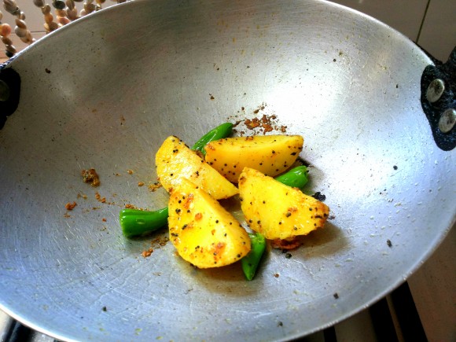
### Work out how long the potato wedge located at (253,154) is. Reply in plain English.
Somewhere around 5.7 centimetres.

